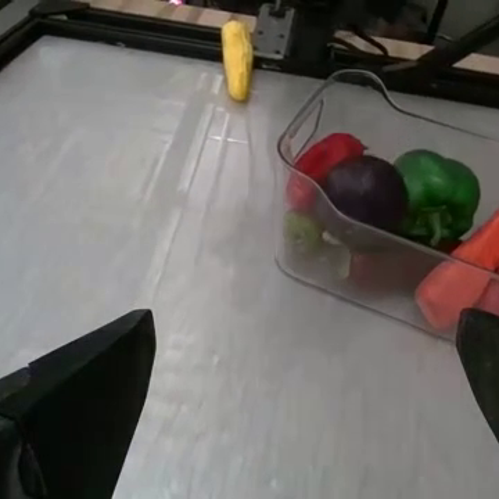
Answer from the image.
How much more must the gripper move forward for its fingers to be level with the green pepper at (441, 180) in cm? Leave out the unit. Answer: 24.4
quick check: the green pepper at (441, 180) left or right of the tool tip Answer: right
